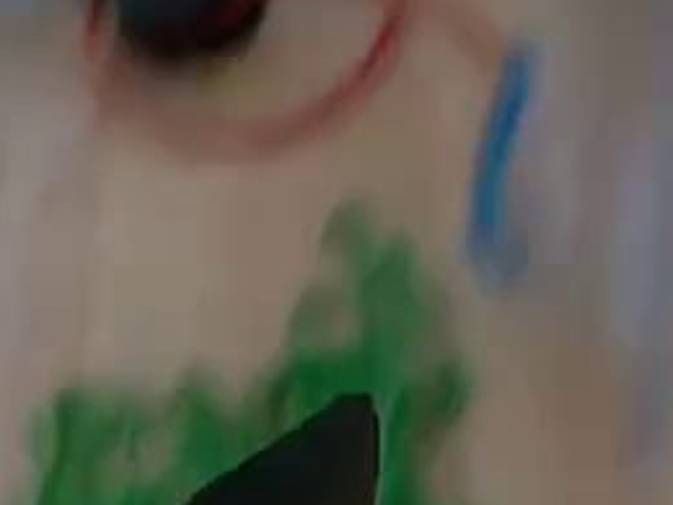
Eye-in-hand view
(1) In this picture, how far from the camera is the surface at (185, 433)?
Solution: It's roughly 28 cm from the lens.
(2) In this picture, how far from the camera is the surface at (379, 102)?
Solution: It's roughly 33 cm from the lens.
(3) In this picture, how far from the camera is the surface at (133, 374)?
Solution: It's roughly 30 cm from the lens.
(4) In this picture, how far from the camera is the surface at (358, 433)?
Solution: It's roughly 9 cm from the lens.
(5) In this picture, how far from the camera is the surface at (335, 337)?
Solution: It's roughly 28 cm from the lens.
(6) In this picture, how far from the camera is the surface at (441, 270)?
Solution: It's roughly 28 cm from the lens.
